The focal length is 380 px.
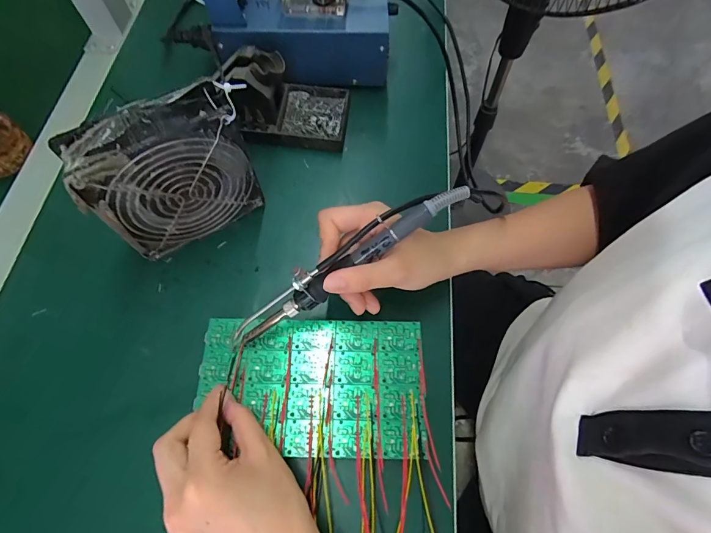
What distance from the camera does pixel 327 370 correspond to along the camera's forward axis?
0.302 meters

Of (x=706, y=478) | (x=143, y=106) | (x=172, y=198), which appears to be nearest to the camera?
(x=706, y=478)

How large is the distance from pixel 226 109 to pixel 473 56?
158.7cm

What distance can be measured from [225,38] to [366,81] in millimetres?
154

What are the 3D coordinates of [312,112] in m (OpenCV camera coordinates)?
(-0.048, -0.171, 0.424)

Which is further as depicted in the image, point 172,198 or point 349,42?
point 349,42

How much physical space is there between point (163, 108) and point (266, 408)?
231 mm

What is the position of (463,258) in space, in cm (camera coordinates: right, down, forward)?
(9.0, -0.7, 31.9)

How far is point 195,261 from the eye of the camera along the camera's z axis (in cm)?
35.1

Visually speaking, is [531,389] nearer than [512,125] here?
Yes

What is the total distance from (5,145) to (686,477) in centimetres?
60.3

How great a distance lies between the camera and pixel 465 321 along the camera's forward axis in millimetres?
476

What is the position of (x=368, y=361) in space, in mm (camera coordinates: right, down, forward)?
(10, 76, 306)

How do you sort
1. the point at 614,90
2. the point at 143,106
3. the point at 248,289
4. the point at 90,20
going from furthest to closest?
1. the point at 614,90
2. the point at 90,20
3. the point at 248,289
4. the point at 143,106

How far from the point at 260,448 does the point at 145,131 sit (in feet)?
0.741

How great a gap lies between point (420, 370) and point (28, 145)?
465mm

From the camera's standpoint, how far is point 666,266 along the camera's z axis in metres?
0.208

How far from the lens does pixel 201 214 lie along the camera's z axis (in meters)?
0.336

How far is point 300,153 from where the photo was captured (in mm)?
405

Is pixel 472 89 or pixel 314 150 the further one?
pixel 472 89

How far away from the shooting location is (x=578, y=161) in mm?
1374

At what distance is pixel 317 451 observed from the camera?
0.279 meters

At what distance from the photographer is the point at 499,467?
318mm
